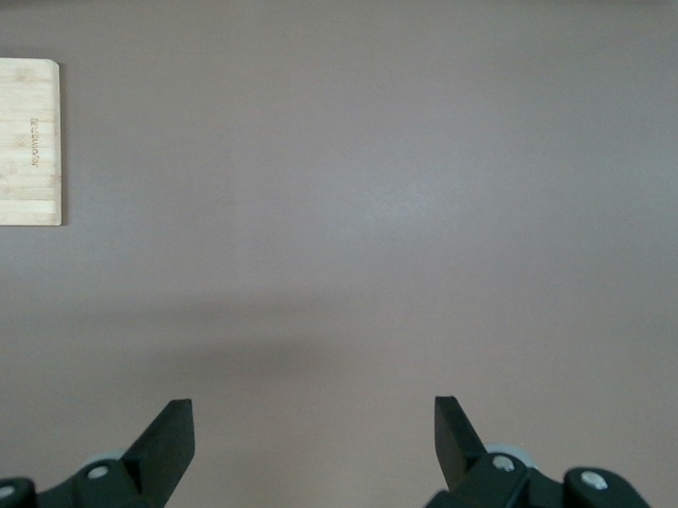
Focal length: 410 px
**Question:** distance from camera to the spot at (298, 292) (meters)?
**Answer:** 0.610

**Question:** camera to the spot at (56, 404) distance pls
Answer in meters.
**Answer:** 0.606

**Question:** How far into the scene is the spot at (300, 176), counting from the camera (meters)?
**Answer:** 0.606

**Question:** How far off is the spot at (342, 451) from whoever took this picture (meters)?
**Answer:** 0.618

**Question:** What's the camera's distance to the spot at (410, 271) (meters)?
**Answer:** 0.613

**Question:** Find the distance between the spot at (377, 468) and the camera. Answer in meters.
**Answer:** 0.620

